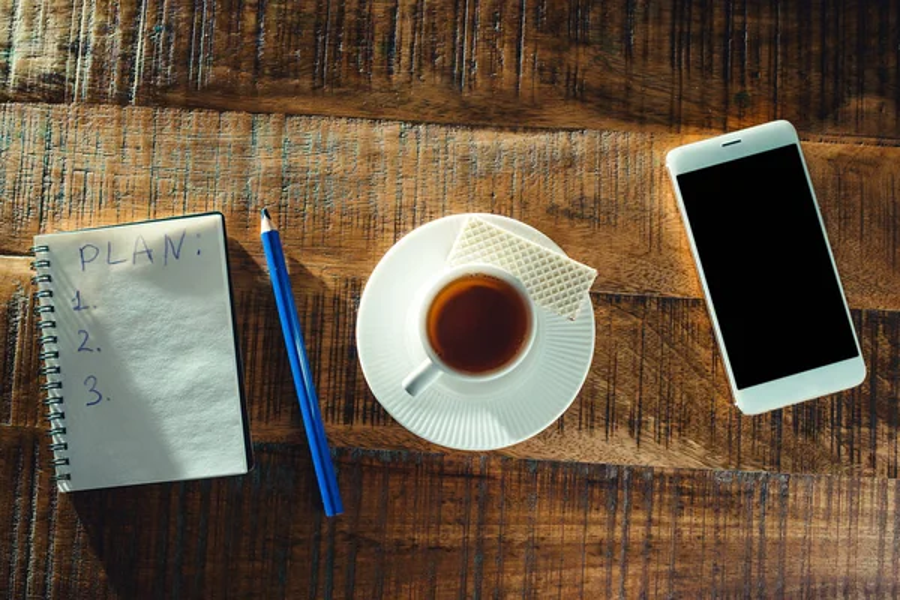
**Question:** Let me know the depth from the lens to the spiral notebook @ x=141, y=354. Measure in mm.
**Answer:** 593 mm

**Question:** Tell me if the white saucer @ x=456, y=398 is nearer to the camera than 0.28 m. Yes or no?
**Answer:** No

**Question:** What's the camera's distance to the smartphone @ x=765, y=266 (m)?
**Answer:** 0.59 m

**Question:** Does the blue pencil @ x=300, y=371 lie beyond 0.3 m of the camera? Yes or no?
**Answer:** Yes

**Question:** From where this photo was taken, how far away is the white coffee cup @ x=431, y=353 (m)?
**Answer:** 0.54 m

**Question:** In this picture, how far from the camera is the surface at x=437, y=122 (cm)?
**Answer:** 61 cm

